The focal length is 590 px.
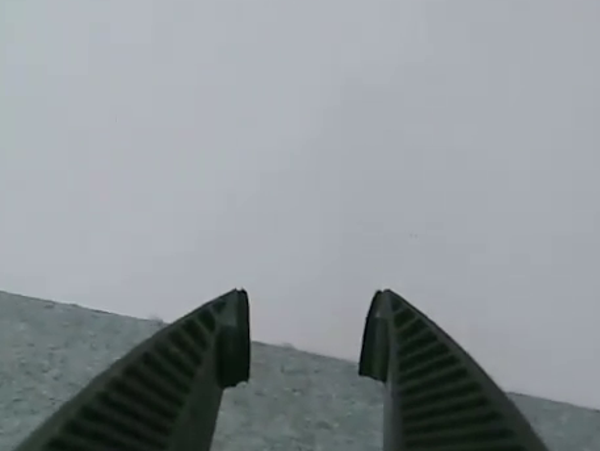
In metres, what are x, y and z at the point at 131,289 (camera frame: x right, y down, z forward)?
(-0.143, 0.054, 0.504)

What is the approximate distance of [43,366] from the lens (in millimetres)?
436

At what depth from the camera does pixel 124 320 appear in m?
0.505

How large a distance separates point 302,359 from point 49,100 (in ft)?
0.930

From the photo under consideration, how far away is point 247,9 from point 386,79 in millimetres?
111

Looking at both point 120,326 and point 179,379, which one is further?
point 120,326

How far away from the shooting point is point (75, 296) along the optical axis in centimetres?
51.0

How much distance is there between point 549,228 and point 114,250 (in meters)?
0.347

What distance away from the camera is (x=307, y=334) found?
0.504 meters

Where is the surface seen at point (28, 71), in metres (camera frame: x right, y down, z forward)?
(-0.205, -0.116, 0.440)

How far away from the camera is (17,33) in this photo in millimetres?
429

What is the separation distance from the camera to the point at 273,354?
1.601 ft

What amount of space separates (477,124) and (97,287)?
0.335 meters

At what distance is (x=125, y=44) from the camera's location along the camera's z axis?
42.6 cm

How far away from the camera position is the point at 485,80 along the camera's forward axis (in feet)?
1.380

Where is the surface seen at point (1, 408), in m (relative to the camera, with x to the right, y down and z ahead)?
(-0.196, 0.120, 0.395)

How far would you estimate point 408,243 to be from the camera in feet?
1.552

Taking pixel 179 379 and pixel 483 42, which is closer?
pixel 179 379

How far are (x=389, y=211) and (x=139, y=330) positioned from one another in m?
0.226

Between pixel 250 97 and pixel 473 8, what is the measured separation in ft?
0.553
